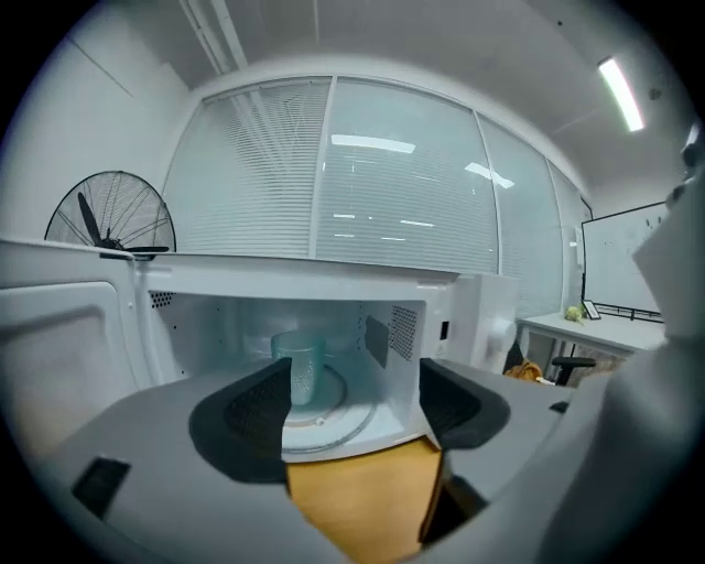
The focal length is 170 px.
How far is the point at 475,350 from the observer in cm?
14.8

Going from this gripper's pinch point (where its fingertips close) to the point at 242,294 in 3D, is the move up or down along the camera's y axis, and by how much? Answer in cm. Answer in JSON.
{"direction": "up", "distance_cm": 4.3}

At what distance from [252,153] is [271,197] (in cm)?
32.0

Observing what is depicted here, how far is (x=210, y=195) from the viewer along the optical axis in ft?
2.18

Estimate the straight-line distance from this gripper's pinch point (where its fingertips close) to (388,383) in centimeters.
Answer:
16.9

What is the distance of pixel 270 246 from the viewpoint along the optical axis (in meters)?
0.72

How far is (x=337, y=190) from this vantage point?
73.9cm

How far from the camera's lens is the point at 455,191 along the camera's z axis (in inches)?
31.27

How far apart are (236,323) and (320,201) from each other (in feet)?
2.06

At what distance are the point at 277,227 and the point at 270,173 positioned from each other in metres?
0.30

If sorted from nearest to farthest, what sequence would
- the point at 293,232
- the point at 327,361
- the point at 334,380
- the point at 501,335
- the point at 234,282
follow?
the point at 234,282, the point at 501,335, the point at 334,380, the point at 327,361, the point at 293,232

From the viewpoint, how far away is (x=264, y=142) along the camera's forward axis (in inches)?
27.01

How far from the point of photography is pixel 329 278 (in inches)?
5.27

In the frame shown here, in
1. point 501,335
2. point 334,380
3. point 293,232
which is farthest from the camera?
point 293,232

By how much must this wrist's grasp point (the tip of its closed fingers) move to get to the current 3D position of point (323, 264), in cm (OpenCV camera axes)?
(-3.3, -6.6, 2.1)

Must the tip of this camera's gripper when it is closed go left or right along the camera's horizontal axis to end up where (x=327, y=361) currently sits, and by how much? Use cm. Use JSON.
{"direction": "left", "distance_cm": 6.6}

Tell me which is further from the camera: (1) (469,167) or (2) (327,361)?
(1) (469,167)

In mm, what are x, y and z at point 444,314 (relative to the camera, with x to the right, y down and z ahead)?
(101, 37, 171)

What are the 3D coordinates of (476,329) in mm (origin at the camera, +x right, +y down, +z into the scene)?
(128, 51, 147)

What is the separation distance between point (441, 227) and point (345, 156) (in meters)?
0.62

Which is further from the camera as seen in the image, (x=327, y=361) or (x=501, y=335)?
(x=327, y=361)

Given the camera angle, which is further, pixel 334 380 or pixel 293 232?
pixel 293 232

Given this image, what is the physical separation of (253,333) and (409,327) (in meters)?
0.35

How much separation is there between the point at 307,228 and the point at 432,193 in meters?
0.67

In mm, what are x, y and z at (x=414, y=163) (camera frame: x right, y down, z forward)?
(331, -644, 769)

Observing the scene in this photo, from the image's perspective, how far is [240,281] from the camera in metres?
0.12

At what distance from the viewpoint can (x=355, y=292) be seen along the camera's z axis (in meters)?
0.14
